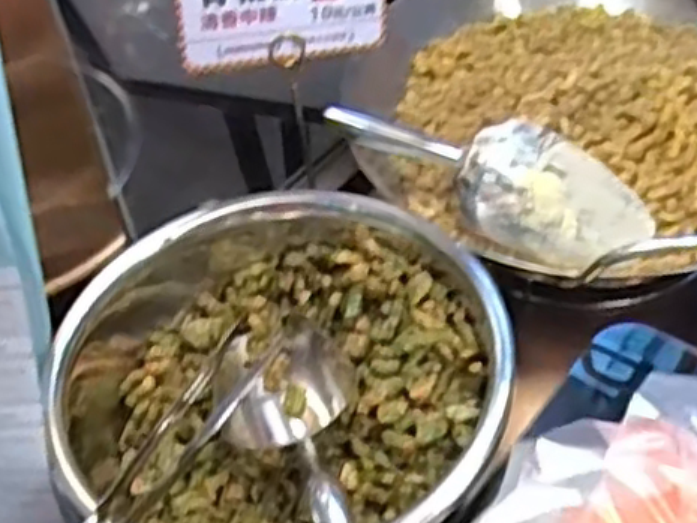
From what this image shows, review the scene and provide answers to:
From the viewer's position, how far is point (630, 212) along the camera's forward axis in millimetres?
677

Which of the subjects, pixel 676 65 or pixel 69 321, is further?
pixel 676 65

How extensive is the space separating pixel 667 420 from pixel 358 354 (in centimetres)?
22.9

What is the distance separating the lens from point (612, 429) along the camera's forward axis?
488 mm

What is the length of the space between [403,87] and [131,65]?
25.2 cm

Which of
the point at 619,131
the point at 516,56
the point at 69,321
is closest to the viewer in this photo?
the point at 69,321

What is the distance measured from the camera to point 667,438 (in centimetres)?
46.9

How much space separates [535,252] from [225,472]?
0.27m

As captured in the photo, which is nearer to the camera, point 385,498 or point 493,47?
point 385,498

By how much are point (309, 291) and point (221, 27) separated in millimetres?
195

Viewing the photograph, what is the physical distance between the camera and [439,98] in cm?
76.6

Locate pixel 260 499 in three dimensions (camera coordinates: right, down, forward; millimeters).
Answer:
(-57, 153, 611)

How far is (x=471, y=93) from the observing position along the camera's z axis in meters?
0.76

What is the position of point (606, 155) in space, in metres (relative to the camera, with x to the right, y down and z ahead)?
(0.190, -0.079, 0.691)

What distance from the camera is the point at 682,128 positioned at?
68.4cm

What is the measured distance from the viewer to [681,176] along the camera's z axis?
26.95 inches

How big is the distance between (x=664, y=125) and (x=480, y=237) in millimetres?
157

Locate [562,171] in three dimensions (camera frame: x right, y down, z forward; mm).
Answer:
(149, -63, 651)

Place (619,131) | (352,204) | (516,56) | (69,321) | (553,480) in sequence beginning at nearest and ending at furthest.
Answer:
(553,480) < (352,204) < (69,321) < (619,131) < (516,56)

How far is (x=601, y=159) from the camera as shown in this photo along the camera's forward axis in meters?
0.69

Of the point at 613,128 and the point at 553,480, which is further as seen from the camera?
the point at 613,128

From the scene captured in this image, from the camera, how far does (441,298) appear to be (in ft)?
2.07

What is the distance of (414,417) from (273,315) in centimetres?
14.5
